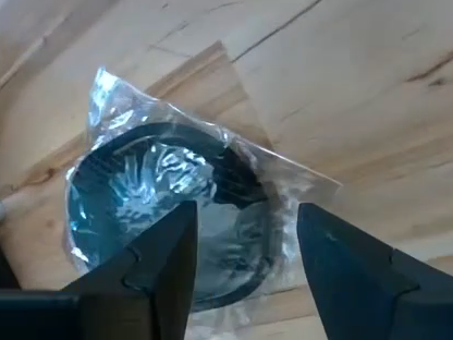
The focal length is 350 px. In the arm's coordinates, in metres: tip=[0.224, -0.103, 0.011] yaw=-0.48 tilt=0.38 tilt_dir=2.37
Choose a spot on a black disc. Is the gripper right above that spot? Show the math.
Black disc: pixel (227, 237)
Spot straight below the gripper: (255, 206)
Gap right in the picture ≈ -0.009 m
Gap up in the picture ≈ -0.011 m
Picture right, in the arm's axes = (cos(yaw), sin(yaw)) = (cos(-0.48), sin(-0.48)) = (0.887, -0.462)
Picture up, in the arm's axes = (-sin(yaw), cos(yaw)) = (0.462, 0.887)
Move = gap right * picture right + gap up * picture up = -0.009 * (0.887, -0.462) + (-0.011) * (0.462, 0.887) = (-0.013, -0.006) m
Target = tip + move = (0.224, -0.103) + (-0.013, -0.006) = (0.211, -0.109) m
Distance to move = sqrt((-0.013)^2 + (-0.006)^2) = 0.014 m
Lined up (within 0.02 m)? 0.014 < 0.02, so yes
